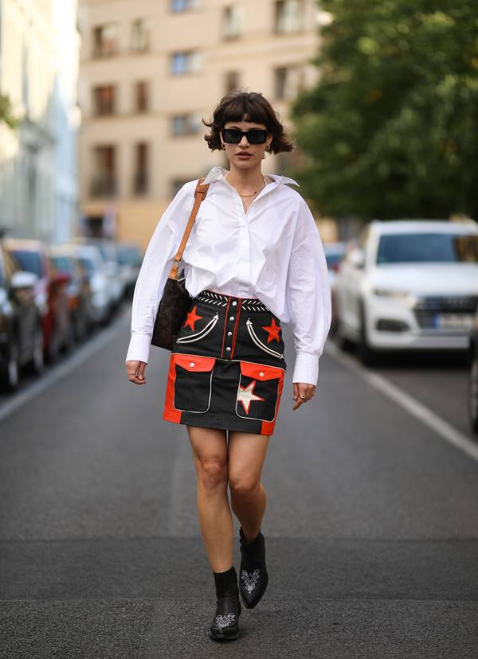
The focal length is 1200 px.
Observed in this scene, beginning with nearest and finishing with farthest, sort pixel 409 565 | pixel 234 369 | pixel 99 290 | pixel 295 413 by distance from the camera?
1. pixel 234 369
2. pixel 409 565
3. pixel 295 413
4. pixel 99 290

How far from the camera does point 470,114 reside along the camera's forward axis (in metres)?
19.8

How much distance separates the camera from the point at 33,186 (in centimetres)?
4175

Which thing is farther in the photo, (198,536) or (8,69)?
(8,69)

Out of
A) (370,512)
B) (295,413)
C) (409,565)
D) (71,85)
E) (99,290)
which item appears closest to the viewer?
(409,565)

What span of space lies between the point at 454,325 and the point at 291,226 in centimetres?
1069

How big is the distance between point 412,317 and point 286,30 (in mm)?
46431

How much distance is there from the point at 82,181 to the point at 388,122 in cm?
4209

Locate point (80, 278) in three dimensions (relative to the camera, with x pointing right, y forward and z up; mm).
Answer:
(-2909, 22016, 945)

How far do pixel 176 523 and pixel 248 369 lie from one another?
222 centimetres

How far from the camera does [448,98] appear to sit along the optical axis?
1942 centimetres

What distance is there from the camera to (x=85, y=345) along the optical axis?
20500 millimetres

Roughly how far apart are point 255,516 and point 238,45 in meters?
58.5

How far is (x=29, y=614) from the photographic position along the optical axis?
4.64 m

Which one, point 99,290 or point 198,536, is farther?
point 99,290

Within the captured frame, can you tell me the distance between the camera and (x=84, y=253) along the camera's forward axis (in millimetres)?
28219

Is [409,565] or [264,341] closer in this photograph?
[264,341]

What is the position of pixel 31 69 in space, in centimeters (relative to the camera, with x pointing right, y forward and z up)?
(-694, 4003, 870)

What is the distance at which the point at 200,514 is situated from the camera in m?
4.45

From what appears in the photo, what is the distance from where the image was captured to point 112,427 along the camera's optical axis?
10172 mm

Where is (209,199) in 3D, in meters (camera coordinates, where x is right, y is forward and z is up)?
(-0.11, 4.46, 0.49)

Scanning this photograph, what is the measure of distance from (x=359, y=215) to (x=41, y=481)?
26509 mm

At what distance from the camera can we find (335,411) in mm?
11344
